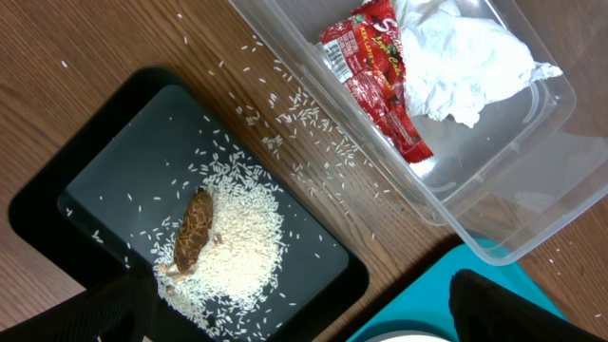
Operator: How far does the spot at pixel (107, 149) lie from the point of view of this shot?
a: 0.280 m
b: 0.436 m
c: 0.679 m
Robot: a
Operator: How far does the spot at pixel (472, 106) lie from the point of view of this shot?
a: 0.419 m
b: 0.248 m
Robot: b
Operator: How far does the spot at pixel (339, 216) lie from the point of view of this shot?
a: 1.948 m
b: 0.311 m
c: 0.573 m
d: 1.057 m
Robot: b
Operator: How far does the spot at pixel (141, 291) lie from the point of view of this shot?
a: 0.142 m
b: 0.087 m
Robot: b
Operator: How far does the spot at pixel (20, 15) lie from the point of view of this shot?
a: 0.541 m
b: 0.123 m
c: 0.059 m
d: 0.258 m
Robot: d
Operator: How far does the spot at pixel (522, 119) lie from the point of view of this shot?
a: 0.306 m
b: 0.158 m
c: 0.592 m
d: 0.082 m
Robot: a
Operator: depth of the spot at pixel (251, 24)
a: 0.440 m
b: 0.273 m
Robot: b
Operator: distance from the spot at pixel (251, 24) to the spot at pixel (20, 15)?
a: 0.397 m
b: 0.820 m
c: 0.193 m
d: 1.691 m
Robot: c
